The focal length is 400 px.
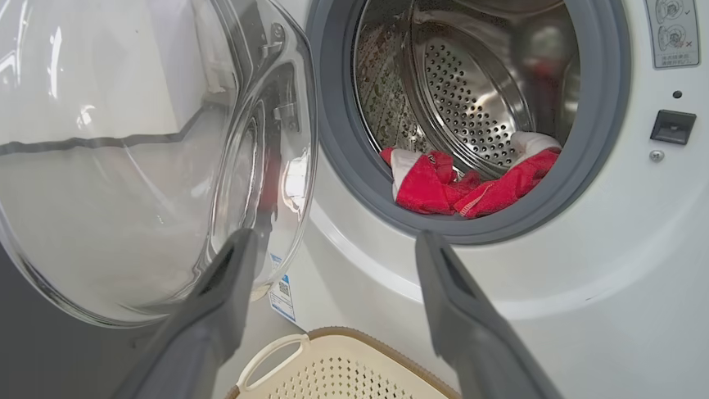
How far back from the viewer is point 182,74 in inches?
10.45

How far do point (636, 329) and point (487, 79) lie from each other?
517 mm

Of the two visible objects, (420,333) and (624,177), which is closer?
(624,177)

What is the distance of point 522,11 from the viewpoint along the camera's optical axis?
66.3 cm

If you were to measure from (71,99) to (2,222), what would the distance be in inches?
2.88

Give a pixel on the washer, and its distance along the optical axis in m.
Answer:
(658, 249), 0.316 m

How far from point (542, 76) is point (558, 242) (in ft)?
1.321

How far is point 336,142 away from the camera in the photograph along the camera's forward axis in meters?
0.518

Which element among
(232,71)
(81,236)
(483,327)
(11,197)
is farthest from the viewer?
(232,71)

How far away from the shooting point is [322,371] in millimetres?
582

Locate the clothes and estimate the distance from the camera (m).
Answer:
(445,183), 0.532 m

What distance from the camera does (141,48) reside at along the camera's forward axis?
240mm

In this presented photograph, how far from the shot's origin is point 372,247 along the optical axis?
540mm

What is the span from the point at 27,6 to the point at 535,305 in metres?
0.454

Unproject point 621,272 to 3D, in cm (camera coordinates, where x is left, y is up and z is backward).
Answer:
(-21.9, -6.0, -34.3)

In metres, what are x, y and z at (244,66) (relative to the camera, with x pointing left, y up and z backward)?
(0.087, 0.104, -0.308)

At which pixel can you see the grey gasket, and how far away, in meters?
(605, 77), 0.307 meters

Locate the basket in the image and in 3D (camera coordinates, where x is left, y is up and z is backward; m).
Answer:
[331, 388], at (0.036, -0.287, -0.598)

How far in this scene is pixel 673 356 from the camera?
33.0 cm

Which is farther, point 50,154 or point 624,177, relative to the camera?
point 624,177

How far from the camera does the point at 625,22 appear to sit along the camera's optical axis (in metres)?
0.291
